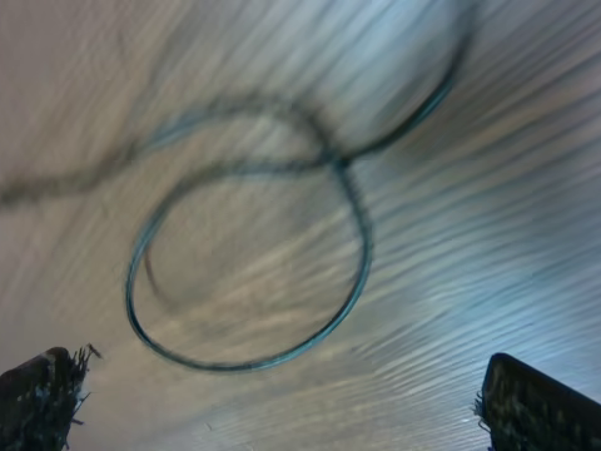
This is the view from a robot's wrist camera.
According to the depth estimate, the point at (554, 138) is 16.3 centimeters from the camera.
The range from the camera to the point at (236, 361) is 26.9 centimeters.
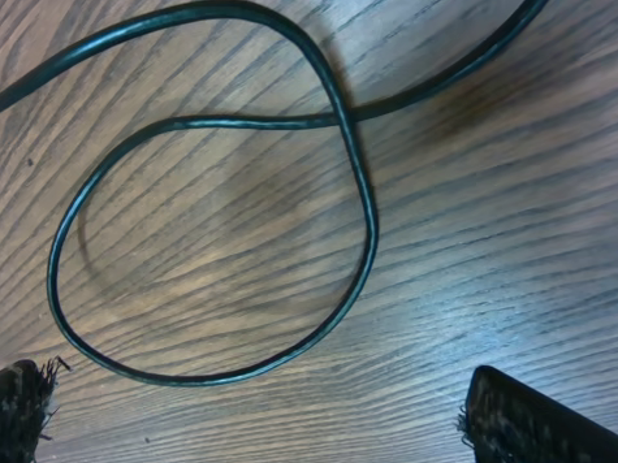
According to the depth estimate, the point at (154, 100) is 16.1 centimeters from the camera.
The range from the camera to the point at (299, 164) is 15.8 centimeters.
